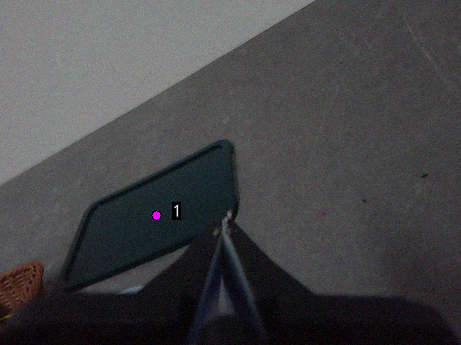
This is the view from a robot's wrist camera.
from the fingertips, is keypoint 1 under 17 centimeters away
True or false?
False.
